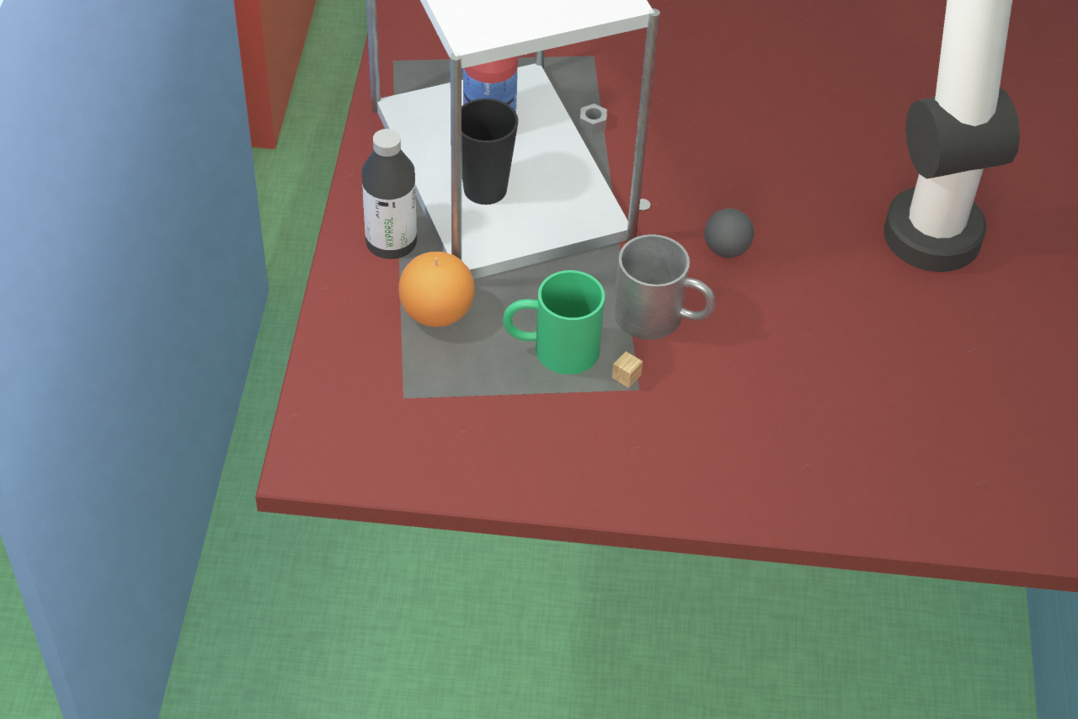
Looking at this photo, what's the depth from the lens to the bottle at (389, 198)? Approximately 2.01 meters.
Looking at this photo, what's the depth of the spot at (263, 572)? Approximately 2.86 meters.
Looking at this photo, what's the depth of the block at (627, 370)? Approximately 1.96 meters.
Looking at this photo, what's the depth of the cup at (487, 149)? Approximately 2.04 meters.
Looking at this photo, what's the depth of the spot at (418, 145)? Approximately 2.19 meters.
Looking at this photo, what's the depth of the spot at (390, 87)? Approximately 2.27 meters.
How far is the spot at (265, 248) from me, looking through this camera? That's 3.30 meters.
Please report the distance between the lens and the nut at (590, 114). Roughly 2.25 meters from the viewpoint.
